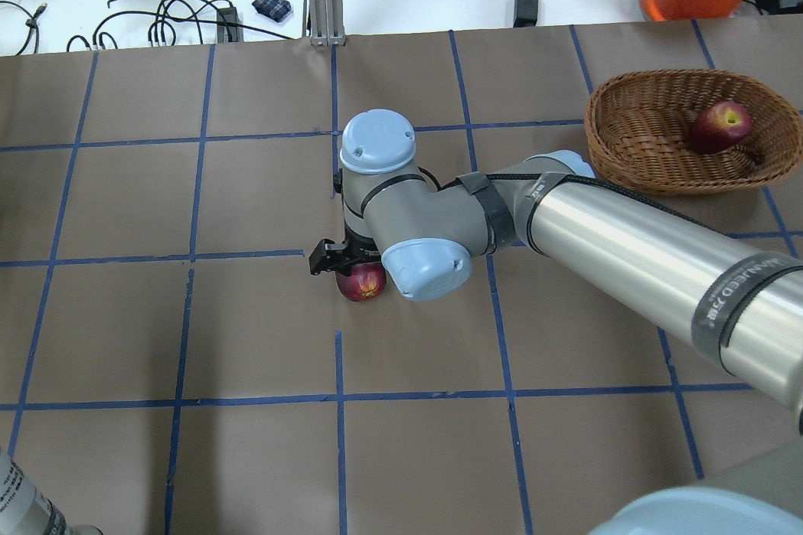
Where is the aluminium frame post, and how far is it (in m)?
(323, 14), 0.999 m
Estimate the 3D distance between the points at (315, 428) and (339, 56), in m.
0.699
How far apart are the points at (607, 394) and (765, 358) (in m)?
0.520
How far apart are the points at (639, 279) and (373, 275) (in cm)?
44.4
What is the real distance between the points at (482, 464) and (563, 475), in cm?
10.7
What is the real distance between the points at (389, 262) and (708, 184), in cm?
63.4
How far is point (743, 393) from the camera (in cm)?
76.1
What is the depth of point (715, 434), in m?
0.739
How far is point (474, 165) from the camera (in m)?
0.939
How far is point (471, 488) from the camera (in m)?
0.726
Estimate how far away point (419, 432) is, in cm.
76.2
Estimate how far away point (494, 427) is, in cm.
75.7
